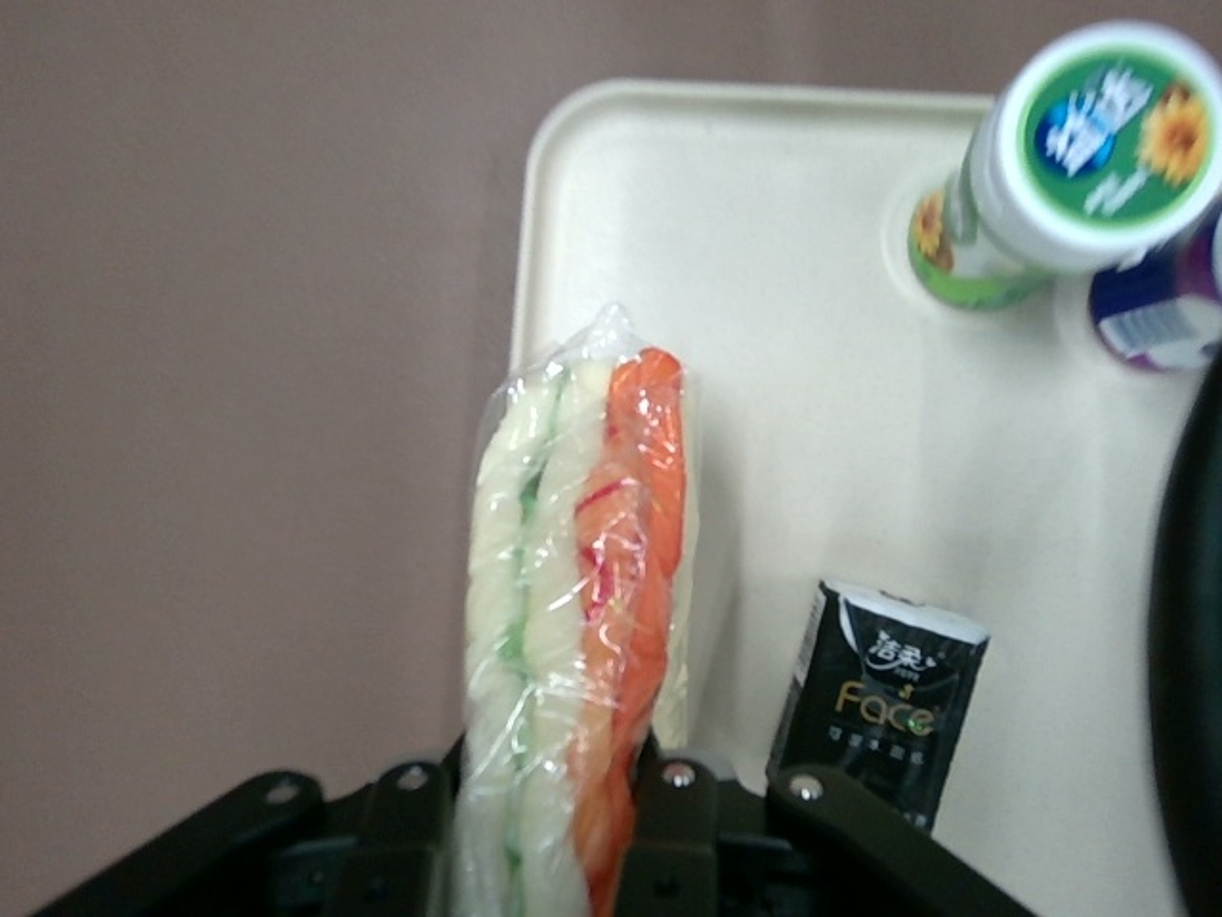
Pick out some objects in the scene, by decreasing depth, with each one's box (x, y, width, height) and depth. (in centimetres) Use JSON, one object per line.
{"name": "white plastic tray", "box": [512, 82, 687, 835], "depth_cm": 25.6}
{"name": "black tissue packet", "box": [769, 581, 220, 250], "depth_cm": 23.1}
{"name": "purple plastic bottle", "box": [1090, 206, 132, 165], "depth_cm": 21.7}
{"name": "green white plastic bottle", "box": [909, 21, 313, 288], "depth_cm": 17.4}

